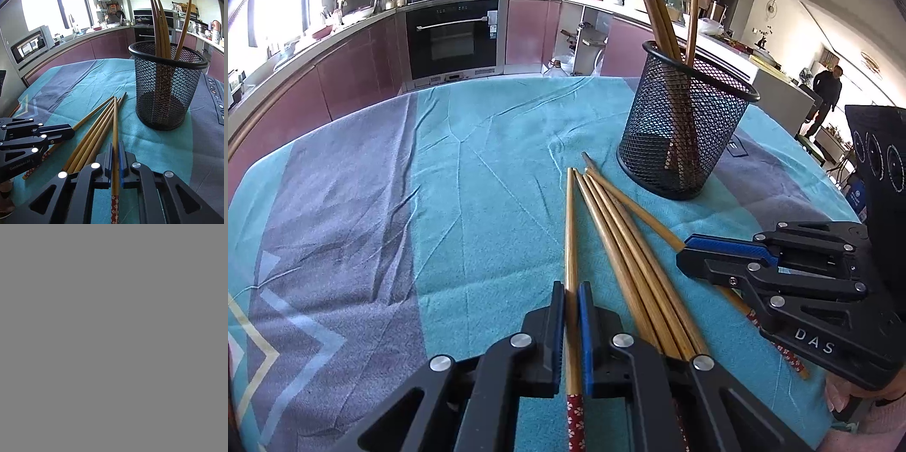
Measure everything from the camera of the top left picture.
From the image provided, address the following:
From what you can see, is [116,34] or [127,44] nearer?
[116,34]

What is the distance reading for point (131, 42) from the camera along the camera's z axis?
189.9cm

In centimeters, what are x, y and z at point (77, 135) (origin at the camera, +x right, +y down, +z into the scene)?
(-5.3, 3.6, 15.4)

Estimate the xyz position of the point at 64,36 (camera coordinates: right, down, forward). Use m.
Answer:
(-0.682, -1.084, 1.105)

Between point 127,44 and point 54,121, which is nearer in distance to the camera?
point 54,121

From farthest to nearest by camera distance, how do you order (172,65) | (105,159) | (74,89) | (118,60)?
(118,60) > (74,89) > (105,159) > (172,65)

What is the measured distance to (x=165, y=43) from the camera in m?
0.107

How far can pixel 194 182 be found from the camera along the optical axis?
0.243 ft

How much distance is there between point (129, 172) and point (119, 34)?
77.06 inches

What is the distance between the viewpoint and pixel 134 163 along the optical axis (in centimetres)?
7.9

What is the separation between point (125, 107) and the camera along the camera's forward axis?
0.573 ft

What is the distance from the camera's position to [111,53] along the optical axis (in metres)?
1.355

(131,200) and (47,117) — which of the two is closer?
(131,200)

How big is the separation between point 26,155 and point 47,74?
43.8 centimetres

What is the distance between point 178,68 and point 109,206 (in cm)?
15.2

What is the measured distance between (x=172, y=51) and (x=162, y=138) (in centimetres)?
12.4

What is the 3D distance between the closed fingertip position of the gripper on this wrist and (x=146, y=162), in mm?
43

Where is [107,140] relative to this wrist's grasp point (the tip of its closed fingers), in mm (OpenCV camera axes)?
(-10, -6, 13)

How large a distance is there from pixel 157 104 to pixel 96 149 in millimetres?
93

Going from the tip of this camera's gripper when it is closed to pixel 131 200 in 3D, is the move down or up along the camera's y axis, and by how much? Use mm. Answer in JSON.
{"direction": "down", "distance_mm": 49}

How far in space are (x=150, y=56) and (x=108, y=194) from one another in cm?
14.2

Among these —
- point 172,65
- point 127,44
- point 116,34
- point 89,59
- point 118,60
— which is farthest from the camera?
point 127,44

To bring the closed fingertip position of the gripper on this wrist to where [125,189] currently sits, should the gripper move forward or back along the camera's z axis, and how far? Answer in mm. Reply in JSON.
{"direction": "back", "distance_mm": 34}

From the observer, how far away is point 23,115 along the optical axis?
0.751 feet

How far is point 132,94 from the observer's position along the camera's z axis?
195 mm

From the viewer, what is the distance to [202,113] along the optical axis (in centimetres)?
13.3

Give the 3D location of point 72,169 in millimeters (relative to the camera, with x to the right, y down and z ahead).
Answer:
(-50, 72, 112)
